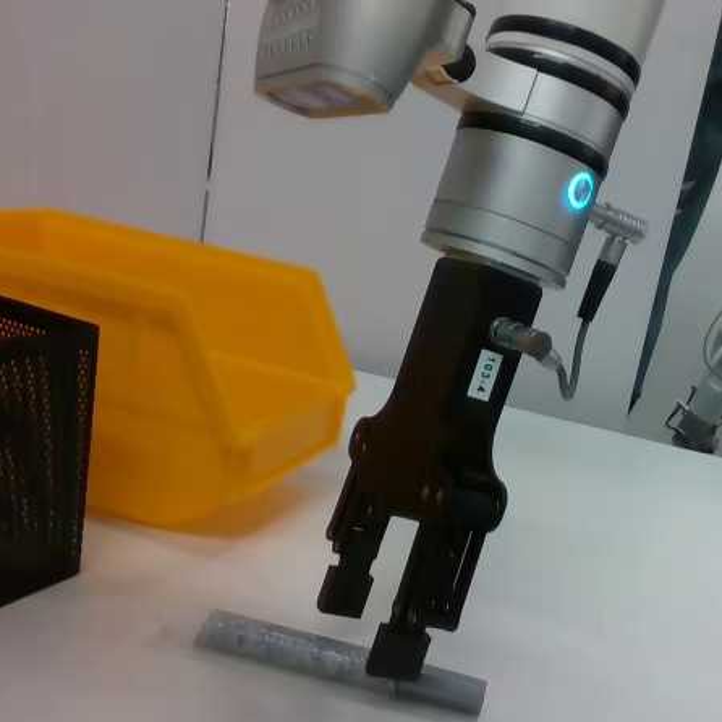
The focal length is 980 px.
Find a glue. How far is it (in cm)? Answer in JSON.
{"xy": [272, 646], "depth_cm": 37.8}
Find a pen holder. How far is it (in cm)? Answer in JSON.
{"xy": [12, 462], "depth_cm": 37.5}
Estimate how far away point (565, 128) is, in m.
0.316
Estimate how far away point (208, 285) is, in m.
0.572
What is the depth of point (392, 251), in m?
0.865
